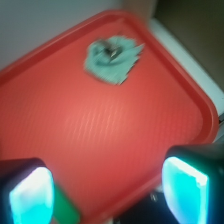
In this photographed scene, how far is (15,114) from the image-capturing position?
0.257 metres

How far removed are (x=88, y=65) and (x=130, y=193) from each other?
0.216 m

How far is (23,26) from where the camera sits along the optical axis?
0.252 metres

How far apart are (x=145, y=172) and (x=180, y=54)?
0.722 feet

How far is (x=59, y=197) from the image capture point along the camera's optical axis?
20.7cm

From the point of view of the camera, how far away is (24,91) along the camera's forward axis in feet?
0.881

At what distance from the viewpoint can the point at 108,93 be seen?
263 millimetres

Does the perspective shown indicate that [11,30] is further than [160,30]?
No

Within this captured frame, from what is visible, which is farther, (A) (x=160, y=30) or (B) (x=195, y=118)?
(A) (x=160, y=30)

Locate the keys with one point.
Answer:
(108,50)

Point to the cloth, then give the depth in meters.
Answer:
[110, 62], 0.265 meters

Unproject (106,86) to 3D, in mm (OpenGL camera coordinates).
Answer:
(-10, 44, -266)

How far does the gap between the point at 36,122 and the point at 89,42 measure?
178 mm

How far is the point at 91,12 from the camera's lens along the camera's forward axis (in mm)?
290

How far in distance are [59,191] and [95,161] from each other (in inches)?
2.65

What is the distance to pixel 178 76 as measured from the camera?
0.853 feet

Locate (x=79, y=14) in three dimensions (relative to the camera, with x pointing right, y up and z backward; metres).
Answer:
(-0.060, 0.185, -0.284)

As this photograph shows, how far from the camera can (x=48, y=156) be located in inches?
9.30
